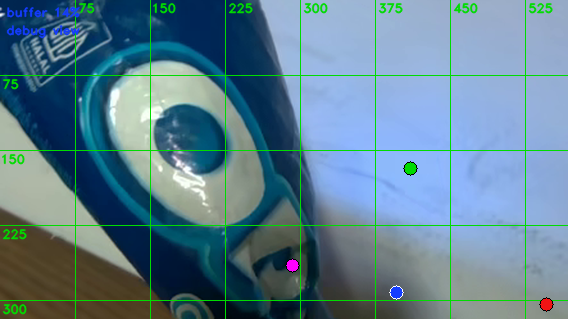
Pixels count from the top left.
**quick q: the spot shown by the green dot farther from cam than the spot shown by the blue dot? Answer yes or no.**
no

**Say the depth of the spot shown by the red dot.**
about 6.2 inches

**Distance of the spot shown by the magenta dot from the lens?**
about 3.0 inches

